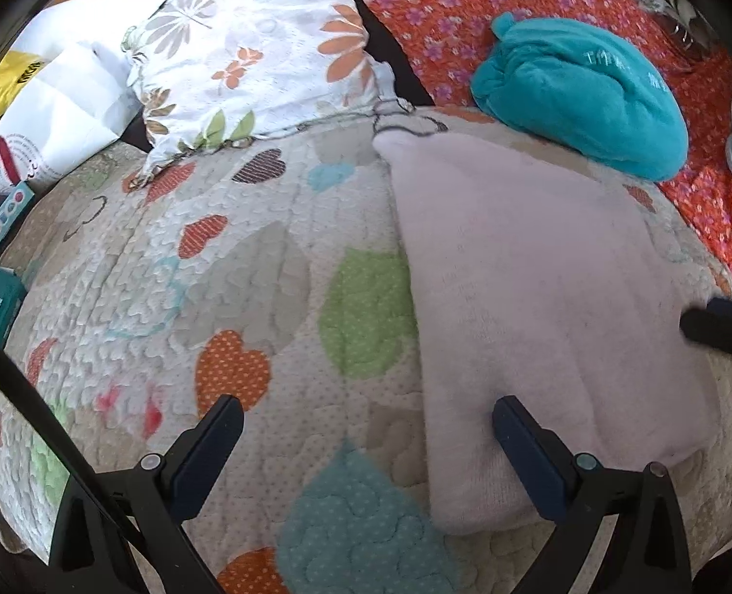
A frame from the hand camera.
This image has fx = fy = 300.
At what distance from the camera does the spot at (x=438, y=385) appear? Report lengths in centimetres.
The spot at (x=438, y=385) sits about 12.4 cm away.

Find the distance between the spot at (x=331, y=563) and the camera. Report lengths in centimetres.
The camera is 9.4 cm from the spot at (x=331, y=563).

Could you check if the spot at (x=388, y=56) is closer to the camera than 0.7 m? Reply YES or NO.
YES.

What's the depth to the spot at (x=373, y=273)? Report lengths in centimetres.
That's 20.0 cm.

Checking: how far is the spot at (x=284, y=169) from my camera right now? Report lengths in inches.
Depth: 12.4 in.

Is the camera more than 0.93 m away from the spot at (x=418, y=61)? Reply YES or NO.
NO.

